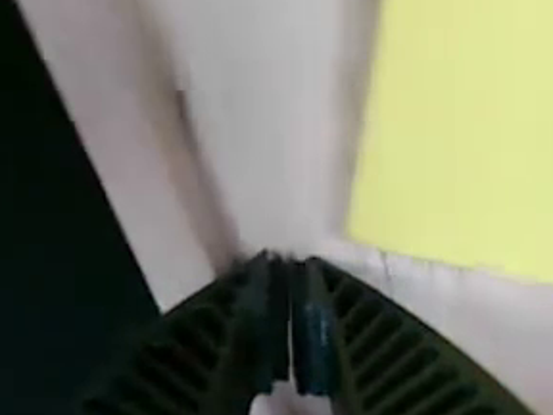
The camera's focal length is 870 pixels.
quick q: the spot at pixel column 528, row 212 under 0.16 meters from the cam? yes
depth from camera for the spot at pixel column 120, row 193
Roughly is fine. approx. 0.13 meters
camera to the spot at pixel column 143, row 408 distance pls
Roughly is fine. approx. 0.10 meters
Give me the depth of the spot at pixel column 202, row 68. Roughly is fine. approx. 0.12 meters
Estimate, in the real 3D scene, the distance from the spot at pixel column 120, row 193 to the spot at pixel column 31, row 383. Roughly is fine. approx. 0.04 meters
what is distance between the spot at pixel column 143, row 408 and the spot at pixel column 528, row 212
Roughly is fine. approx. 0.06 meters
